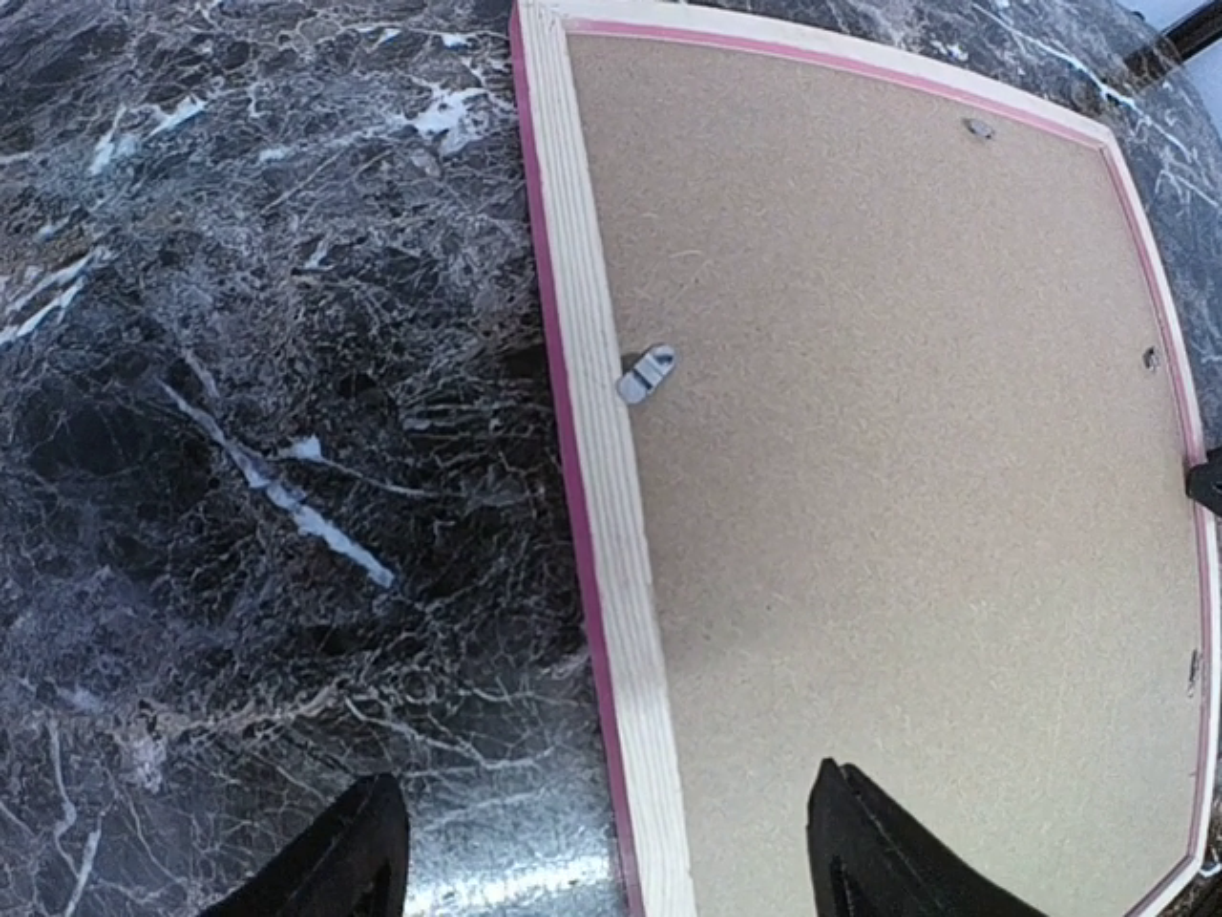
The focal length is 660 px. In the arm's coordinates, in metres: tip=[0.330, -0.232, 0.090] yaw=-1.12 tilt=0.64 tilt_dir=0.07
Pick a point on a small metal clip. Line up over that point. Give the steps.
Small metal clip: pixel (655, 363)
Going straight down, the gripper lands at: (531, 711)
Gap right in the image ≈ 0.032 m
Gap up in the image ≈ 0.092 m
Image right, in the arm's axes = (cos(yaw), sin(yaw)) = (cos(-1.12), sin(-1.12)) = (0.436, -0.900)
Image up, in the arm's axes = (-sin(yaw), cos(yaw)) = (0.900, 0.436)
Move = gap right × image right + gap up × image up = 0.032 × (0.436, -0.900) + 0.092 × (0.900, 0.436) = (0.097, 0.011) m
New position = tip + move = (0.330, -0.232) + (0.097, 0.011) = (0.427, -0.221) m
Length of the move = √(0.097² + 0.011²) = 0.098 m
Already lined up (within 0.02 m)? 0.098 ≥ 0.02, so no
